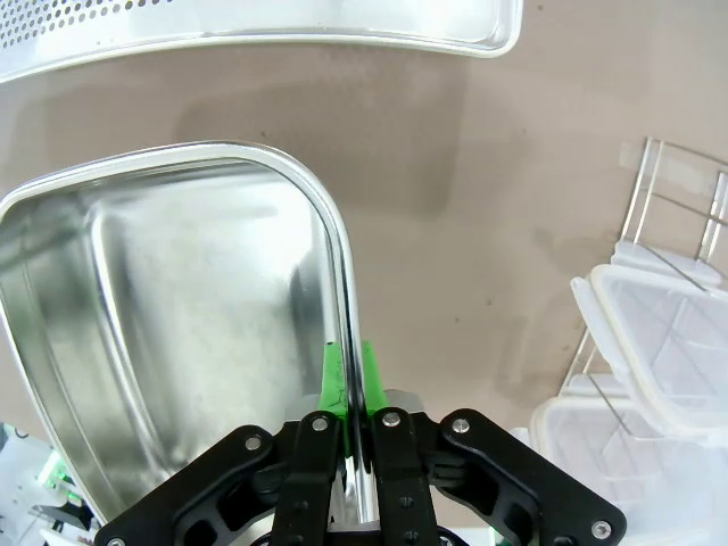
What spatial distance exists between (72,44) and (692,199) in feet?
1.63

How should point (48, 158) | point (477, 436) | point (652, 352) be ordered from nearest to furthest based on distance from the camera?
point (477, 436)
point (652, 352)
point (48, 158)

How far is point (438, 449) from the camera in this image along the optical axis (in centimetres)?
10.1

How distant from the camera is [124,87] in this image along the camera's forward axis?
239 mm

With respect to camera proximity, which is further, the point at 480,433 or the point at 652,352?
the point at 652,352

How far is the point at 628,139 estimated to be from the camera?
238 millimetres

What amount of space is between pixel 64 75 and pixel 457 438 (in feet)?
1.16

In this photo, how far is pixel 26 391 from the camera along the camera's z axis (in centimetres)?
37.2

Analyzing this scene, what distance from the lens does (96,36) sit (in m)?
0.22

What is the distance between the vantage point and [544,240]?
0.897ft

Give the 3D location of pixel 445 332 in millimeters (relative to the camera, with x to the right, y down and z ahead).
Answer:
(61, 39, 307)

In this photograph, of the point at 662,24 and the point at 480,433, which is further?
the point at 662,24

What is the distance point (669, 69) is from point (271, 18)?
279 millimetres

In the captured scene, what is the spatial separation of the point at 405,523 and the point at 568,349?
0.940 ft

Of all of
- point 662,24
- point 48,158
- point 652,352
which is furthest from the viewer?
point 48,158

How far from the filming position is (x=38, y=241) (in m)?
0.16

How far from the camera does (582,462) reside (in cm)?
25.3

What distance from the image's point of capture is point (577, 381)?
0.30 m

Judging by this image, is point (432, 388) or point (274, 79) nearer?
point (274, 79)

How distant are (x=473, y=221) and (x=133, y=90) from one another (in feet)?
0.84

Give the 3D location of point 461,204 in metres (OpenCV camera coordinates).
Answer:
(0.064, -0.050, 0.267)

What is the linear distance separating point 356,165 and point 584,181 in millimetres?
157

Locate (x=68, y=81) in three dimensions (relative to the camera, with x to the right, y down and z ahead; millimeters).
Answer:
(-229, -154, 235)
